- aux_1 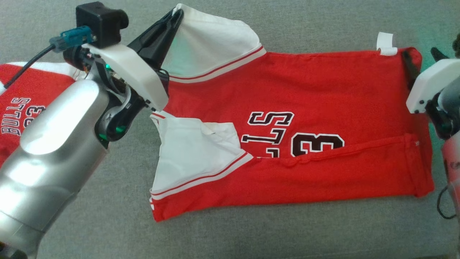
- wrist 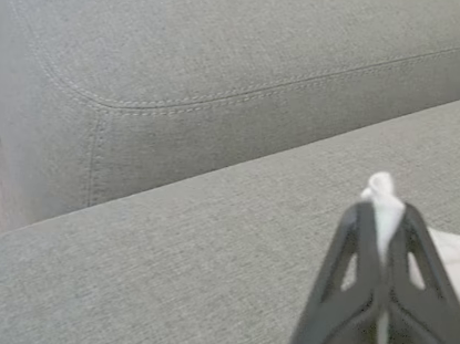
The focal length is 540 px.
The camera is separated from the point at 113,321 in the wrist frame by 24.5 centimeters.
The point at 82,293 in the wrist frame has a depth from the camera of 25.8 centimeters.
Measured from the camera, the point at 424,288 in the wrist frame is 8.6 centimeters away.
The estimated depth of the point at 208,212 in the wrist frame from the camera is 29.6 centimeters.
